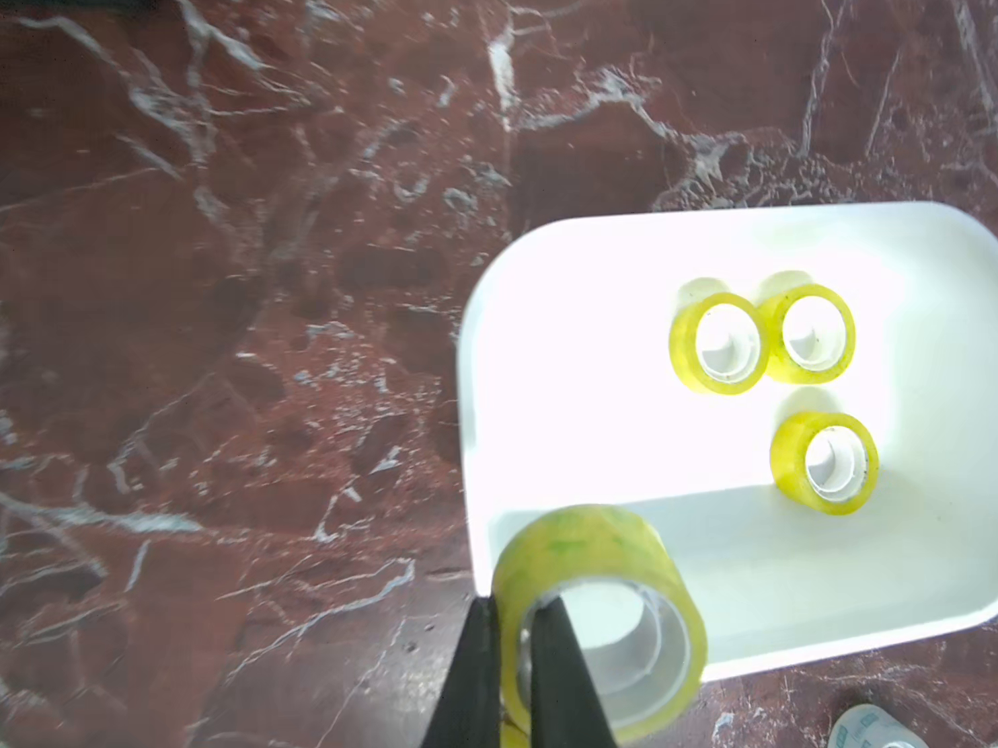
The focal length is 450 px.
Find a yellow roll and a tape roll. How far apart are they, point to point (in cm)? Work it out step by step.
Yellow roll: at (818, 366), depth ≈ 23.1 cm
Tape roll: at (822, 447), depth ≈ 24.8 cm
Gap in the image plane ≈ 4.4 cm
Depth gap = 24.8 - 23.1 = 1.7 cm
Distance = sqrt(gap in the image plane^2 + depth gap^2) = sqrt(4.4^2 + 1.7^2) = 4.7 cm
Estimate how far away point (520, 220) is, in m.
0.234
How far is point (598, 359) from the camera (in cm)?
23.2
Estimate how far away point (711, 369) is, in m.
0.231
